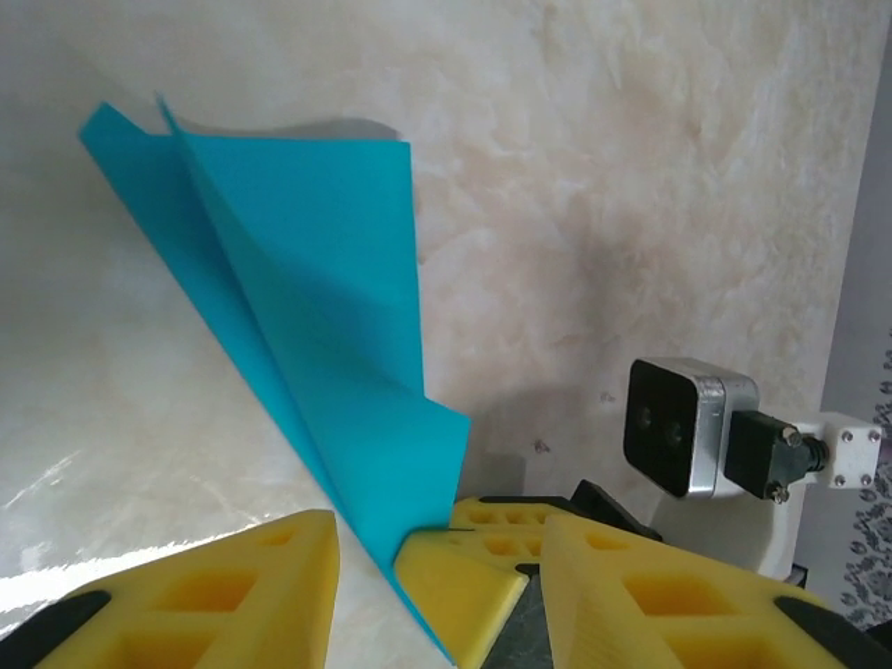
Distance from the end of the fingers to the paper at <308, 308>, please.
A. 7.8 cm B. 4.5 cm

A. 7.8 cm

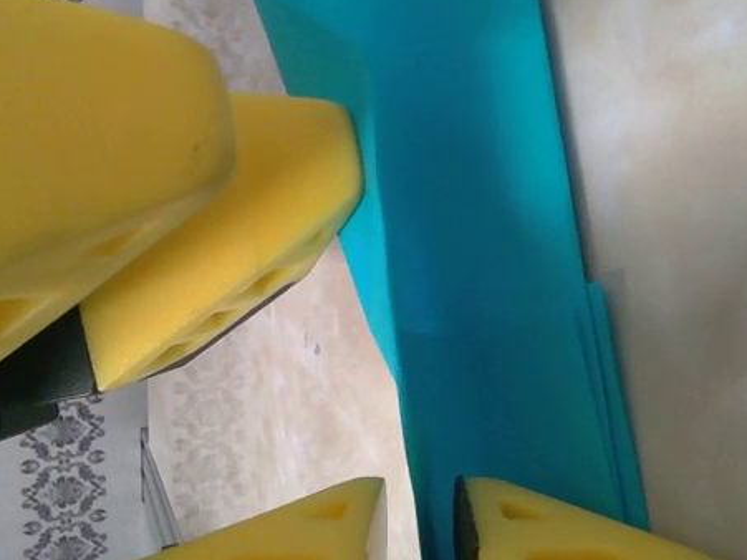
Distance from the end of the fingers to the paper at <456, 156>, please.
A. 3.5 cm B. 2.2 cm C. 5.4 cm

C. 5.4 cm

